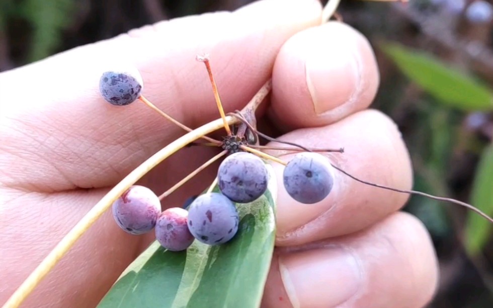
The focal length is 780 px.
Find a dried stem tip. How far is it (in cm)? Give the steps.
Pixel: (215, 90)
Endpoints: (203, 55), (230, 135)
Size in the image = √((230 − 203)² + (135 − 55)²) = 84 px
Physical size ≈ 1.4 cm
Depth = focal length × physical size / size in the image = 780 × 1.4 / 84 = 13.0 cm
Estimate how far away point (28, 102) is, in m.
0.15
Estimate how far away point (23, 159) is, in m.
0.15
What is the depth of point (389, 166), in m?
0.17
